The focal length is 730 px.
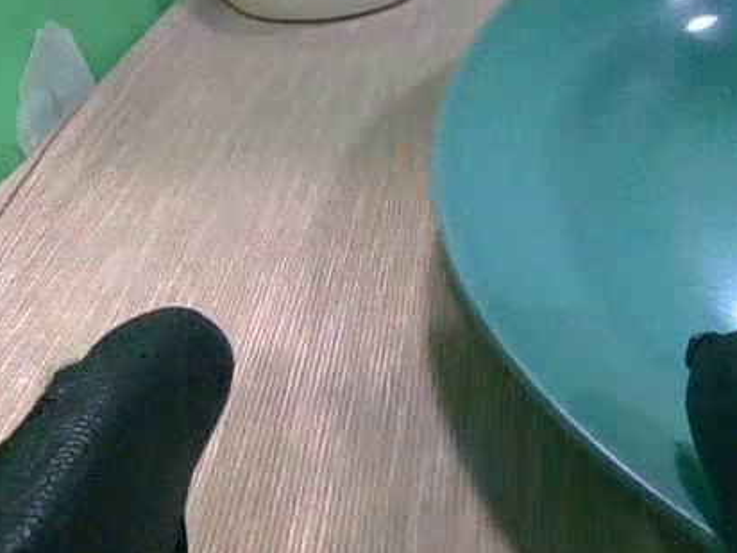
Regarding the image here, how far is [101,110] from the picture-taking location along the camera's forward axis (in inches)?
9.19

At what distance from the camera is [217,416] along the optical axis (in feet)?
0.347

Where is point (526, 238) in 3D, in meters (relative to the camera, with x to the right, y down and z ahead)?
(0.030, -0.007, 0.139)

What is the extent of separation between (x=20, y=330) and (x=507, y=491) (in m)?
0.116

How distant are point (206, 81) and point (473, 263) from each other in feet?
0.477

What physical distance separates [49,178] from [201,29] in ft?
0.293

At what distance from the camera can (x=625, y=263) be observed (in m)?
0.144

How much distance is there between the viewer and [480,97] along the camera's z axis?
16.7cm

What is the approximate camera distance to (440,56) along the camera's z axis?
0.239 metres

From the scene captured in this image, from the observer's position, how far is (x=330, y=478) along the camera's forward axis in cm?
13.3

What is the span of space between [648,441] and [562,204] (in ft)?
0.207

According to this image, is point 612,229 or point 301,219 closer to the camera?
point 612,229

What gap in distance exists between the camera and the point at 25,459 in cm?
6.6

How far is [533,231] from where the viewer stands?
14.2 cm

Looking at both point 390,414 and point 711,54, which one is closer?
point 390,414

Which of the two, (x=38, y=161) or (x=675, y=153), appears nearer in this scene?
(x=675, y=153)

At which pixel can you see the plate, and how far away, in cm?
(709, 179), 16.1 cm

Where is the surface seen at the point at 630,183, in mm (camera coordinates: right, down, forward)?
(59, -21, 163)
